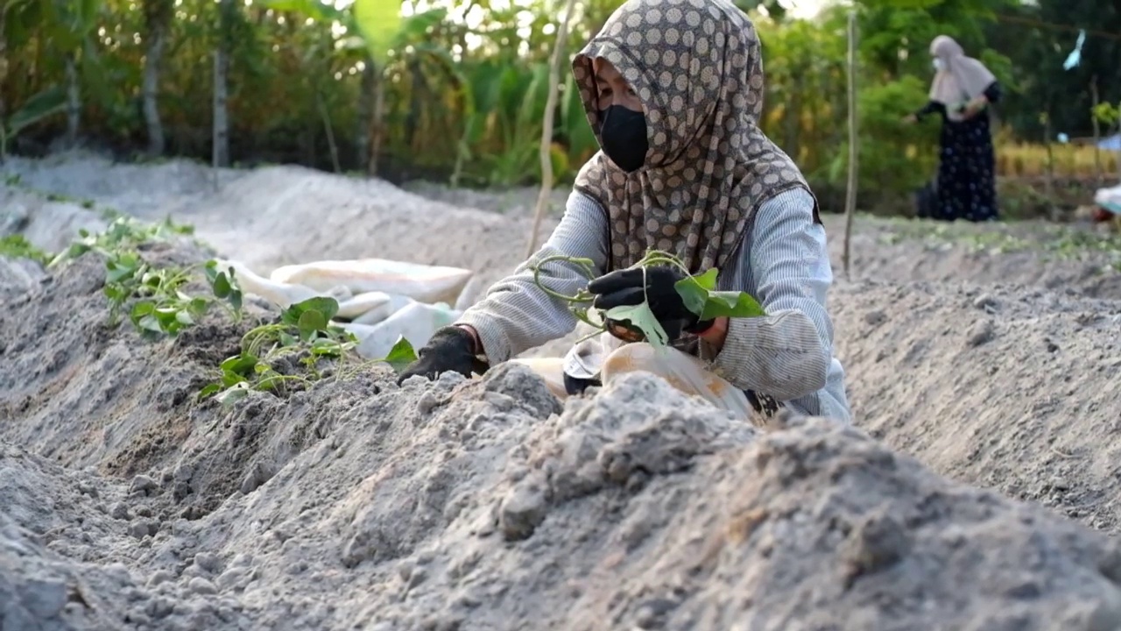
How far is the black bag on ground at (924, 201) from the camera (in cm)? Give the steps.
Edge pixels: (930, 180), (932, 218)
Physical size ≈ 33.6 cm
Size in the image = sqrt((932 - 930)^2 + (218 - 180)^2) = 38 px
Focal length ≈ 1480 px
Depth = focal length * physical size / size in the image = 1480 * 33.6 / 38 = 1308.6 cm
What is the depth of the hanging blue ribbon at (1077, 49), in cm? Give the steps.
Edge pixels: (1085, 30), (1065, 70)
Physical size ≈ 33.6 cm
Size in the image = sqrt((1085 - 1065)^2 + (70 - 30)^2) = 45 px
Depth = focal length * physical size / size in the image = 1480 * 33.6 / 45 = 1105.1 cm
